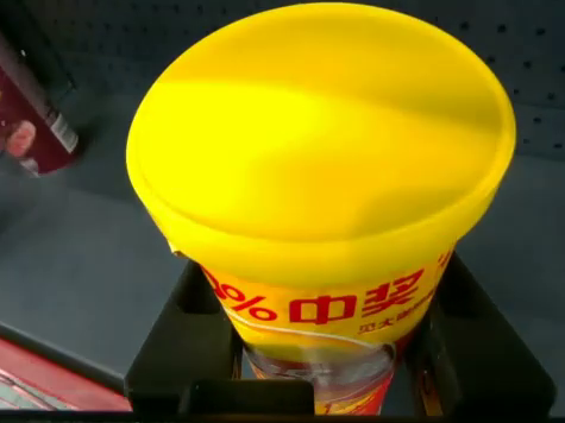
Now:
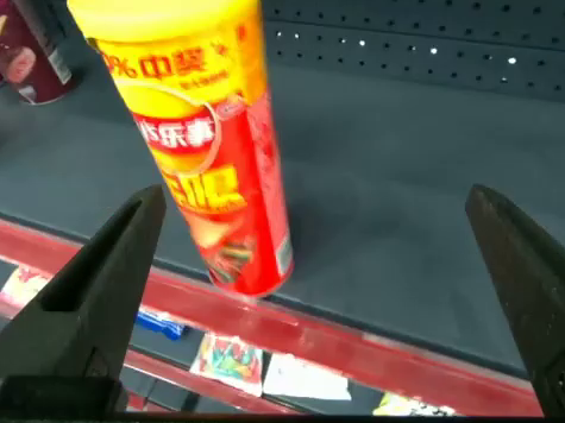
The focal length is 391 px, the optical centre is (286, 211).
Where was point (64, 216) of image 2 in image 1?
[68, 336]
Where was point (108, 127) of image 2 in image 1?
[118, 207]
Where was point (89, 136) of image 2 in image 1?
[97, 219]
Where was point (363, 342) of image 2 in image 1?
out of view
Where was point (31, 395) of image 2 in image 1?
on the gripper
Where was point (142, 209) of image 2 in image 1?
on the gripper
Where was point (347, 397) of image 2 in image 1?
out of view
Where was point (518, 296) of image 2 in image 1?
on the gripper
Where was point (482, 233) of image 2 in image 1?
on the gripper
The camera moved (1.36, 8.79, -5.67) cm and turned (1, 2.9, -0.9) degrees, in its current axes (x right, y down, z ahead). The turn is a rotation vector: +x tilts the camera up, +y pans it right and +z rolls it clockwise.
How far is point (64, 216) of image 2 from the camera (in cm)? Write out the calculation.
Same point in image 1: (68, 336)
Lens distortion: small
With the camera's turn undone = (68, 336) rotated by (-1, -2.9, 0.9) degrees = (38, 344)
Parallax in y = 344 - 216 = 128 px
Pixels from centre = 344 - 211 = 133 px
Depth = (focal length × move down - pixels from centre × move ahead) / parallax = (391 × 8.79 - 133 × (-5.67)) / 128 = (3436.89 - (-754.11)) / 128 = 4191 / 128 = 32.7 cm
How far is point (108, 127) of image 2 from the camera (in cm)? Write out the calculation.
Same point in image 1: (118, 207)
Lens distortion: small
With the camera's turn undone = (118, 207) rotated by (-1, -2.9, 0.9) degrees = (94, 211)
Parallax in y = 211 - 127 = 84 px
Pixels from centre = 211 - 211 = 0 px
Depth = (focal length × move down - pixels from centre × move ahead) / parallax = (391 × 8.79 - 0 × (-5.67)) / 84 = (3436.89 - 0) / 84 = 3436.89 / 84 = 40.9 cm
